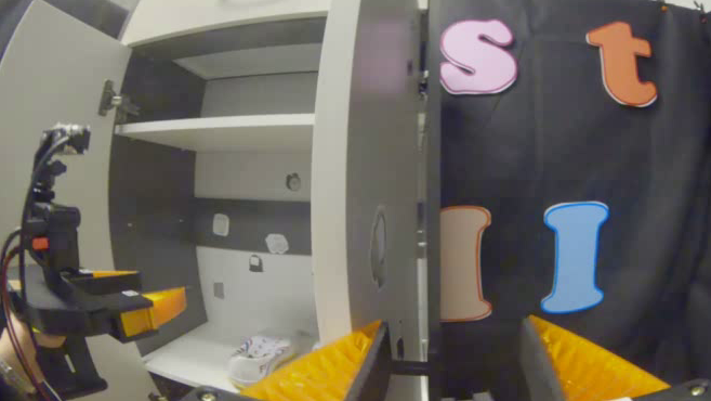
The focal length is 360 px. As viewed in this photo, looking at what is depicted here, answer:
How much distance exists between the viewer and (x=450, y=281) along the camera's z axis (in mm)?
764

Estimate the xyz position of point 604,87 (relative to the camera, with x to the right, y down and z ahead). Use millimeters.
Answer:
(581, -311, 636)

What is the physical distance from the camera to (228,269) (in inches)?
29.47

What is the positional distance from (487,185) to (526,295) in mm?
310

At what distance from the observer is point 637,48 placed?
0.597 meters

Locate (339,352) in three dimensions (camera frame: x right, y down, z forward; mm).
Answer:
(-10, 66, 124)

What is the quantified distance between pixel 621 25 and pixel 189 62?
1.055m

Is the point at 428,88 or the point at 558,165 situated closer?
the point at 428,88

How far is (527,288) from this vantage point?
28.00 inches

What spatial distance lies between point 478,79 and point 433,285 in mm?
613

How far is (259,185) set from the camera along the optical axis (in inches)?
28.61

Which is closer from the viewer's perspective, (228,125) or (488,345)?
(228,125)

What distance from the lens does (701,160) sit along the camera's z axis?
0.539m

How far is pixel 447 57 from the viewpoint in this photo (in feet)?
2.511

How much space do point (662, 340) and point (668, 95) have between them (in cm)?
78.2

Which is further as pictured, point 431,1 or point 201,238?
point 201,238

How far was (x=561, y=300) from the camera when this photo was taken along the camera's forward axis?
67.9cm

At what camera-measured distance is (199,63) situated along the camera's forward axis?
0.612 m

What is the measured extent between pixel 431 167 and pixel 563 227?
491 mm

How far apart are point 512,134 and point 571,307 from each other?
492 millimetres

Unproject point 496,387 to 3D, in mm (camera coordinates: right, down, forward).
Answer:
(331, 574, 752)
